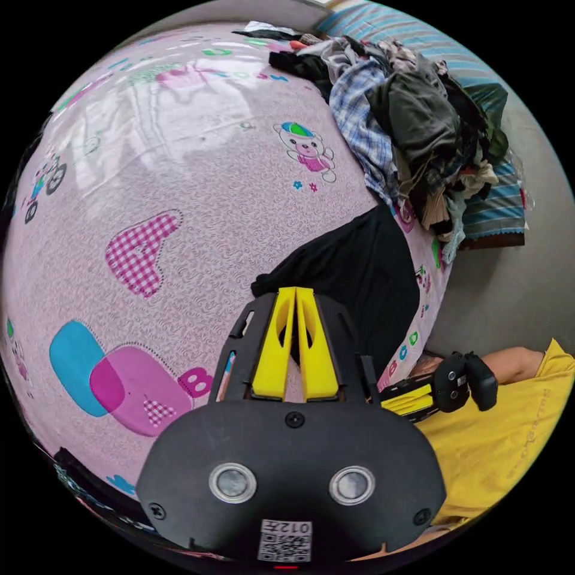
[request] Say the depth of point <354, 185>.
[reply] Estimated at 370 millimetres.
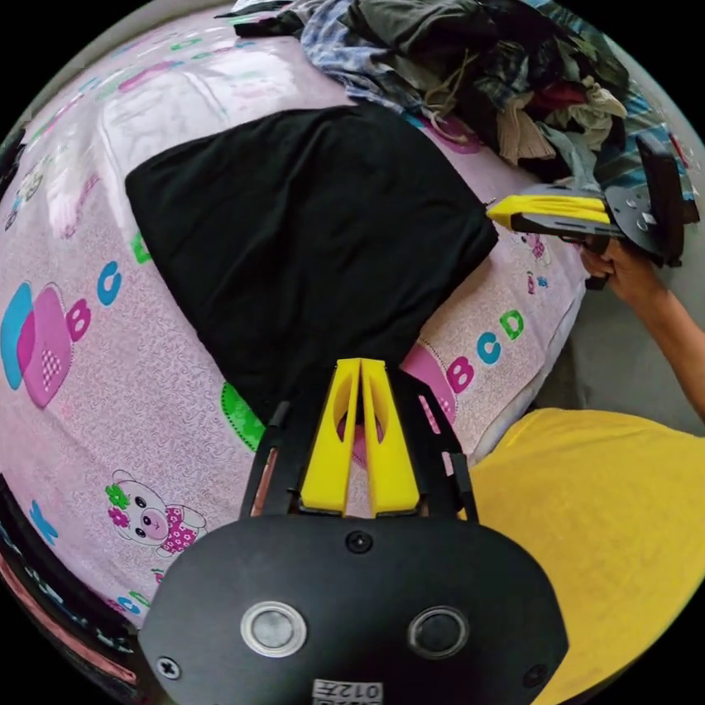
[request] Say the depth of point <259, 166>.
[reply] Estimated at 224 millimetres.
